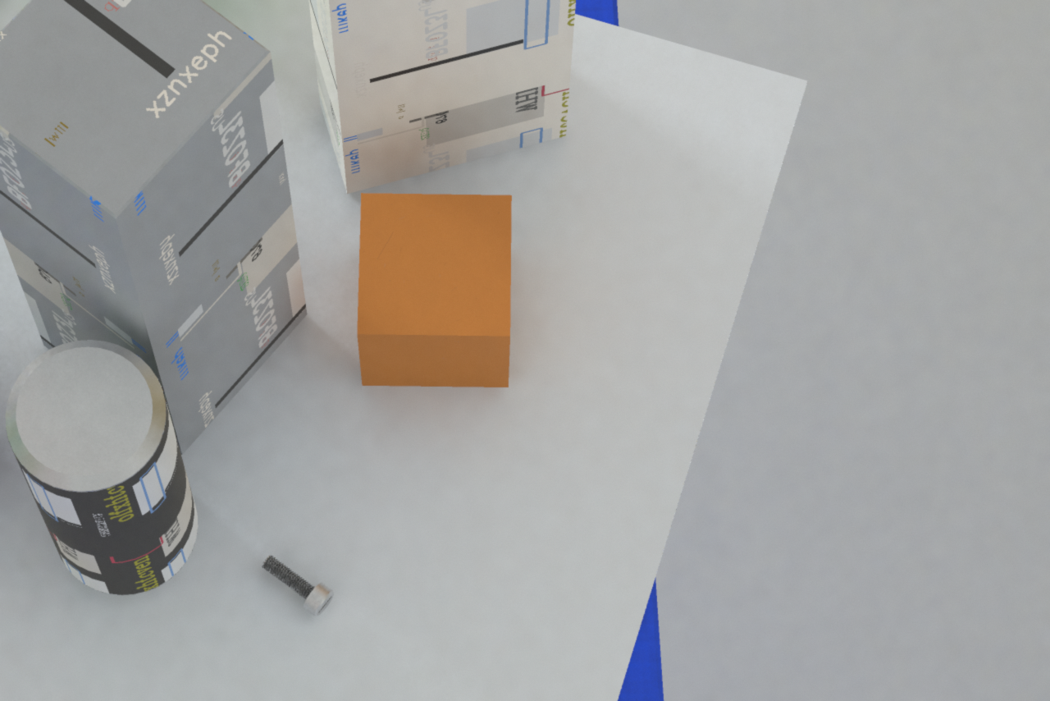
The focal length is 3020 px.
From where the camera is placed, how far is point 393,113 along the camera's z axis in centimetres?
111.2

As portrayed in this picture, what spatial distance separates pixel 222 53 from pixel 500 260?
0.640 feet

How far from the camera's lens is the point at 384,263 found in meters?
1.099

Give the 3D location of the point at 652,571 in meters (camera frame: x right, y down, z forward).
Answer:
(0.047, 0.082, 1.118)

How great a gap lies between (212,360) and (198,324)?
42 millimetres

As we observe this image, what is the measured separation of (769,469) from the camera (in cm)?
191.6

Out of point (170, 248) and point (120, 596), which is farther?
point (120, 596)

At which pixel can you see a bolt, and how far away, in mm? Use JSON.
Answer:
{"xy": [300, 586], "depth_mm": 1106}

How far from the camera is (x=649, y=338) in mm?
1150

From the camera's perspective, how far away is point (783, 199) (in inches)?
78.00

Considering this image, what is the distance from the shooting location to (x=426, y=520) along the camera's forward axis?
3.686 ft

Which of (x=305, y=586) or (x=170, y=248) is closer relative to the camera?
(x=170, y=248)

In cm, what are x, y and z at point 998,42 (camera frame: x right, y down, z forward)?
(31.8, -20.6, 202.3)

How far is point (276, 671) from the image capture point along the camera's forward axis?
110.3 centimetres

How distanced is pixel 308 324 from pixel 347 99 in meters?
0.102

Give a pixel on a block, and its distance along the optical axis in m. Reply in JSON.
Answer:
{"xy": [435, 290], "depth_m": 1.096}

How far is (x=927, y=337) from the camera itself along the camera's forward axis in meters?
1.949

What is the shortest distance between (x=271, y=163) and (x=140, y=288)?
65 mm
